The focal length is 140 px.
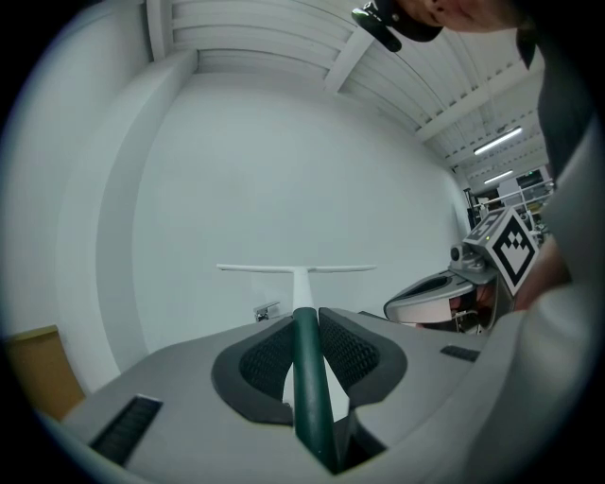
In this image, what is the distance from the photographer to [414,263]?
3.047ft

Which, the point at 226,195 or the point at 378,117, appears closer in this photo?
the point at 226,195

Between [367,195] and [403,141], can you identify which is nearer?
[367,195]

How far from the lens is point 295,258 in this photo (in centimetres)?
62.5

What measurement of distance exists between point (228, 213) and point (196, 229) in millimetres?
145

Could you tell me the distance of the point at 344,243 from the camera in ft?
2.374

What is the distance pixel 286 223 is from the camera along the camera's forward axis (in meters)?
0.637

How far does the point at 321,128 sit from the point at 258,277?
1023mm

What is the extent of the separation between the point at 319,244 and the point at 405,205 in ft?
2.834

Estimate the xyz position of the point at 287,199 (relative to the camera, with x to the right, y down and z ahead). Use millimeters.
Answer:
(-76, -197, 657)

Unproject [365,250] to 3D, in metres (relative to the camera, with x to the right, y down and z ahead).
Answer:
(0.345, 0.048, 0.762)

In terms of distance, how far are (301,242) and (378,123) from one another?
61.68 inches

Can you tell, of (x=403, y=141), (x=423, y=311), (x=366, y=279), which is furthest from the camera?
(x=403, y=141)

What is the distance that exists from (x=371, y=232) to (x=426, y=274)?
760 mm

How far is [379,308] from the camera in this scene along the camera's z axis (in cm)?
73.6

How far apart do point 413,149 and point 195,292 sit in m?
2.429

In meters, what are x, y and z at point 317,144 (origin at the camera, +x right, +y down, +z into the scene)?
(0.083, -0.608, 0.786)

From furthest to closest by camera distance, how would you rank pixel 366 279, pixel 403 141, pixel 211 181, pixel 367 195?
pixel 403 141
pixel 367 195
pixel 366 279
pixel 211 181

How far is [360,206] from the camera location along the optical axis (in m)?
0.803

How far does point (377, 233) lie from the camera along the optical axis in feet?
2.685

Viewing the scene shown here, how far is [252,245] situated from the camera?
0.566m

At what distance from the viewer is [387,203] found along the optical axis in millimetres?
904

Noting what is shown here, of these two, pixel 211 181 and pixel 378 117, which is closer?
pixel 211 181
